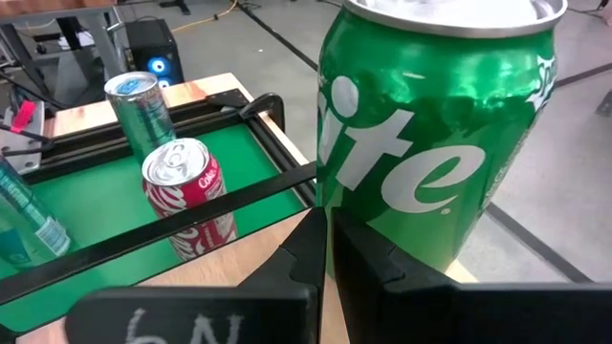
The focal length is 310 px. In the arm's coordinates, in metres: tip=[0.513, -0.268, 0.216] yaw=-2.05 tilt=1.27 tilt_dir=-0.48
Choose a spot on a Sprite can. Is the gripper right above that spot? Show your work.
Sprite can: pixel (420, 191)
Going straight down, the gripper lands at: (334, 222)
Offset right in the picture ≈ 0.022 m
Offset up in the picture ≈ -0.009 m (measured in the arm's xy plane; from this camera angle, the point appears above the landing spot)
Picture right, in the arm's axes = (cos(yaw), sin(yaw)) = (cos(-2.05), sin(-2.05)) = (-0.461, -0.887)
Picture up, in the arm's axes = (-sin(yaw), cos(yaw)) = (0.887, -0.461)
Move = offset right × picture right + offset up × picture up = 0.022 × (-0.461, -0.887) + (-0.009) × (0.887, -0.461) = (-0.018, -0.015) m
New position = tip + move = (0.513, -0.268) + (-0.018, -0.015) = (0.495, -0.283) m
Distance to move = √((-0.018)² + (-0.015)²) = 0.023 m
Lined up (within 0.02 m)? 0.023 ≥ 0.02, so no
